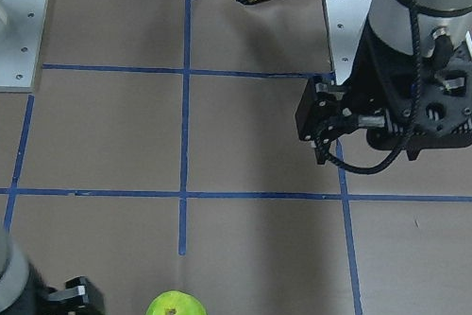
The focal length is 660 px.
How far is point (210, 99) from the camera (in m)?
1.07
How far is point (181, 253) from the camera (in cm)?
91.8
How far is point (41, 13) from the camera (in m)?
1.13
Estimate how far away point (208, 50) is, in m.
1.12
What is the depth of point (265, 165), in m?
1.00
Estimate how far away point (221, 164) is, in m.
1.00
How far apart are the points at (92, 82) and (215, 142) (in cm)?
23.3
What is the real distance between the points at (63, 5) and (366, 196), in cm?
63.1
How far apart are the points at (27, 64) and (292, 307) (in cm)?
59.2
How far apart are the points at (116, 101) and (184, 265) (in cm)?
31.4
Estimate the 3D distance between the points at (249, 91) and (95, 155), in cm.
27.7
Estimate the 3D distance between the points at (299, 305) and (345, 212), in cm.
17.1
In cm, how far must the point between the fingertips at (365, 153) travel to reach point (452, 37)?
19.5
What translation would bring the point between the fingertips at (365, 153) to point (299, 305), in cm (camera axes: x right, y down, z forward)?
-4.2, 17.0, 23.4
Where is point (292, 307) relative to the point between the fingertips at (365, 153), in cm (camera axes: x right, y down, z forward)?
-5.3, 17.4, 23.3
